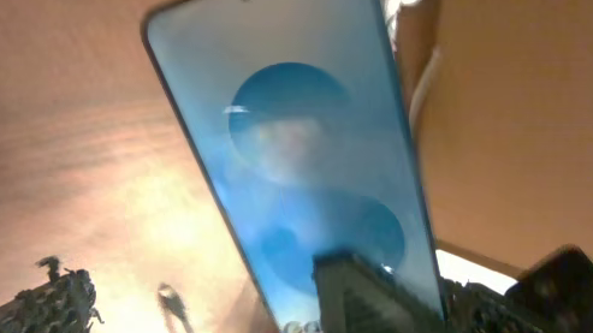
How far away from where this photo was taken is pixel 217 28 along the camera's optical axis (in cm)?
11.7

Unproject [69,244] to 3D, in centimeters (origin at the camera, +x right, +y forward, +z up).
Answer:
(-13.4, 22.4, -4.6)

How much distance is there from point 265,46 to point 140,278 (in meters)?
0.225

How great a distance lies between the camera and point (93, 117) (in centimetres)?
21.8

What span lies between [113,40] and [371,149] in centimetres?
17.1

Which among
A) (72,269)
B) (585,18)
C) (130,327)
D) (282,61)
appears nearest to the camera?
(282,61)

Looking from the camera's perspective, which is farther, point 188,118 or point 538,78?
point 538,78

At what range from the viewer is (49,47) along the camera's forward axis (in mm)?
190

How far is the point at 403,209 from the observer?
136 millimetres

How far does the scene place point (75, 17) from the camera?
0.646 ft

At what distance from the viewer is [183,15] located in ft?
0.381

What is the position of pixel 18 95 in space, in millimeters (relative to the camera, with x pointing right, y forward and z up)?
(-135, 183, 35)

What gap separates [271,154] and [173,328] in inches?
10.16

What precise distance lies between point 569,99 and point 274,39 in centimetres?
81.1

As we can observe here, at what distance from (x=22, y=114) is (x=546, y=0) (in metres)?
0.847

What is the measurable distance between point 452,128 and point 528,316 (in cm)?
83.9

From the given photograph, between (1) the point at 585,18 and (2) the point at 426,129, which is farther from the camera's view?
(2) the point at 426,129

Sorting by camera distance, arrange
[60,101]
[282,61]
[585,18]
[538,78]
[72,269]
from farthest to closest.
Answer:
1. [538,78]
2. [585,18]
3. [72,269]
4. [60,101]
5. [282,61]

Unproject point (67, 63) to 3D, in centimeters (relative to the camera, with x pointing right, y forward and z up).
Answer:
(-12.1, 19.9, 5.5)

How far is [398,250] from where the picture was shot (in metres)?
0.144

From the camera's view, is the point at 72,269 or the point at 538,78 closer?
the point at 72,269

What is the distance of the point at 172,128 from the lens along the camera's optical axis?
0.893 ft

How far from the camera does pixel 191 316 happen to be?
0.344m
